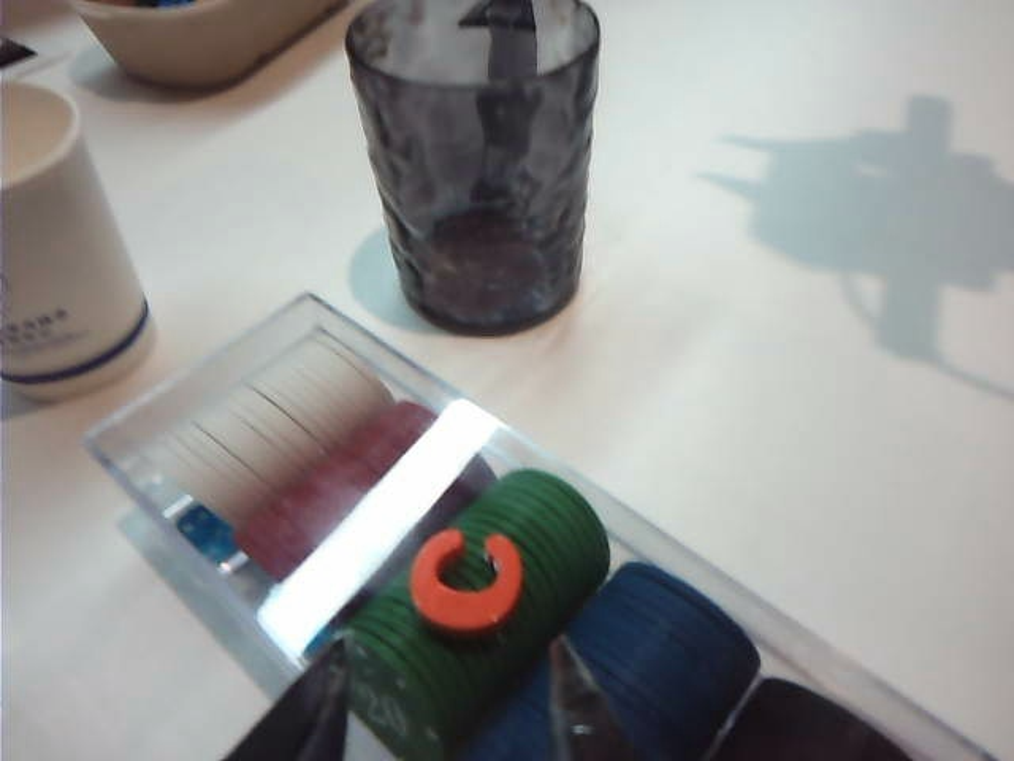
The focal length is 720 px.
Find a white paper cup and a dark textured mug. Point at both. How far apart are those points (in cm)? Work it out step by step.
White paper cup: pixel (75, 325), depth ~ 22.8 cm
Dark textured mug: pixel (480, 154), depth ~ 20.8 cm
Gap in the image plane ~ 13.7 cm
Depth gap = 22.8 - 20.8 = 2.0 cm
Total distance = sqrt(gap in the image plane**2 + depth gap**2) = sqrt(13.7**2 + 2.0**2) = 13.8 cm
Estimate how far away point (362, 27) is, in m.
0.223
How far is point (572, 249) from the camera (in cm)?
25.7
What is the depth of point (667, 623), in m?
0.151
